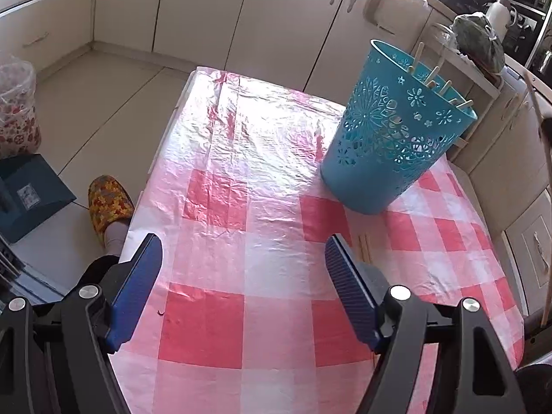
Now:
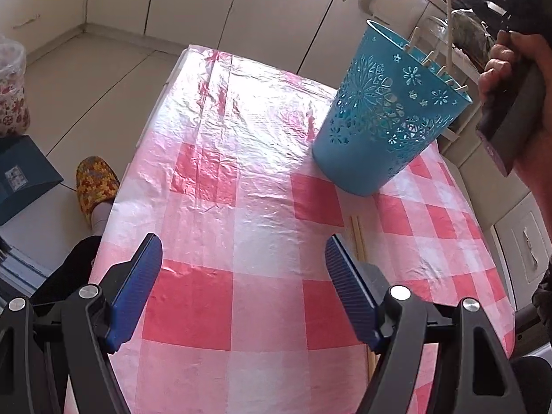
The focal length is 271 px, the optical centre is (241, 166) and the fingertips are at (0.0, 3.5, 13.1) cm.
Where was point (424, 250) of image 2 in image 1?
[432, 265]
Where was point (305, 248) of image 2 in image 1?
[314, 269]
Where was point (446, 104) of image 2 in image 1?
[451, 123]
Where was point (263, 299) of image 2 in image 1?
[273, 320]
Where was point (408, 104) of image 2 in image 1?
[413, 125]
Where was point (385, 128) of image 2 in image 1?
[391, 149]
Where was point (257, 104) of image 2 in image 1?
[265, 126]
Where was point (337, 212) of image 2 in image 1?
[345, 232]
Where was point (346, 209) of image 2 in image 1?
[354, 229]
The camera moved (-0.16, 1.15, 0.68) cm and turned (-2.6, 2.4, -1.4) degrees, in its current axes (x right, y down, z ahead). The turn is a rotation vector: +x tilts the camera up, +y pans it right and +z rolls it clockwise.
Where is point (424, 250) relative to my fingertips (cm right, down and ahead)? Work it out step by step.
In image 1: (432, 265)
Lens distortion: too large to triangulate
Depth ≈ 25.1 cm
Right of the camera ≈ 21.2 cm
Down from the camera ≈ 9.7 cm
From the fingertips = (right, down, depth) − fingertips = (21.2, 9.7, 25.1) − (0.0, 3.5, 13.1) = (21.2, 6.2, 12.0) cm
Between the fingers? no
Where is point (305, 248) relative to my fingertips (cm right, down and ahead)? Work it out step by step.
In image 1: (314, 269)
Lens distortion: small
With the camera's turn undone = (314, 269) rotated by (2.6, -2.4, 1.4) degrees = (299, 256)
Shift in y = 256 − 248 = 8 px, too small to triangulate
Depth ≈ 21.0 cm
Right of the camera ≈ 5.2 cm
Down from the camera ≈ 6.7 cm
From the fingertips = (right, down, depth) − fingertips = (5.2, 6.7, 21.0) − (0.0, 3.5, 13.1) = (5.2, 3.2, 7.9) cm
Between the fingers? no
